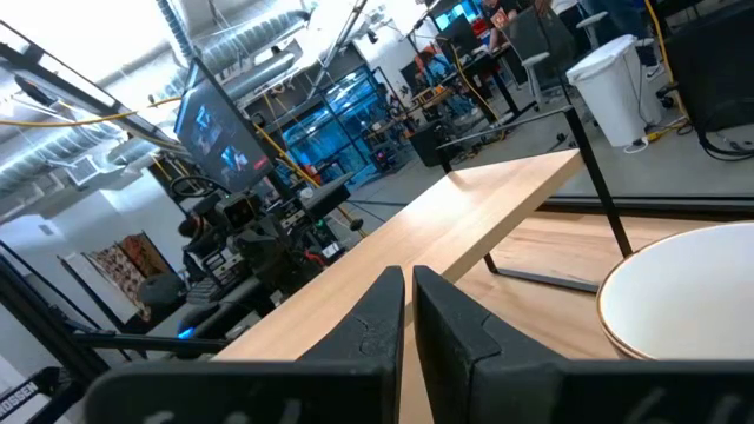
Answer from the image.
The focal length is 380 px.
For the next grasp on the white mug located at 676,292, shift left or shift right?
Right, judging by the image.
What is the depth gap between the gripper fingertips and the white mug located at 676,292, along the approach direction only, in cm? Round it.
Something like 7 centimetres.
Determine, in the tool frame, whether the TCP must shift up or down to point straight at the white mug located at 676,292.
Go down.
